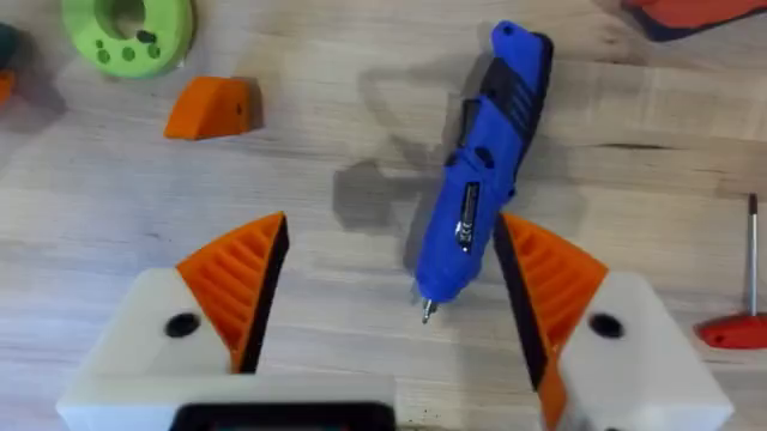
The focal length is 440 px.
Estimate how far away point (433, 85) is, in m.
0.329
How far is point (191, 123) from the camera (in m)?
0.260
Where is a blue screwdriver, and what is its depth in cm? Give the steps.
Pixel: (501, 113)
Edge pixels: (434, 312), (527, 31)
Size in the image = √((527 − 434)² + (312 − 31)²) = 296 px
Real size ≈ 21.4 cm
Depth = focal length × real size / size in the image = 440 × 21.4 / 296 = 31.8 cm
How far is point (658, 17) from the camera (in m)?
0.282
